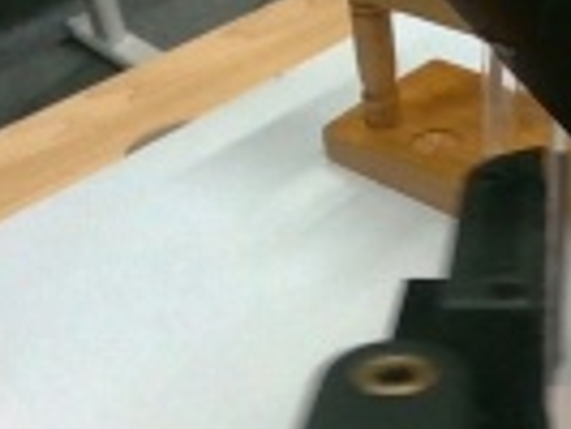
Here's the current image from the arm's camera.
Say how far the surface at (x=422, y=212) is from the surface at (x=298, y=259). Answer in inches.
about 1.9 inches
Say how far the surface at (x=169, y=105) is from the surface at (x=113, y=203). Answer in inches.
about 4.2 inches
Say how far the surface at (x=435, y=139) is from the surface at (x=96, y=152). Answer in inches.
about 6.6 inches
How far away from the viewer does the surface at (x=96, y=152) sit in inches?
about 17.7 inches
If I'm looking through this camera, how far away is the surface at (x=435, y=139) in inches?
about 13.8 inches
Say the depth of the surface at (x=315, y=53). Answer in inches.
about 19.4 inches
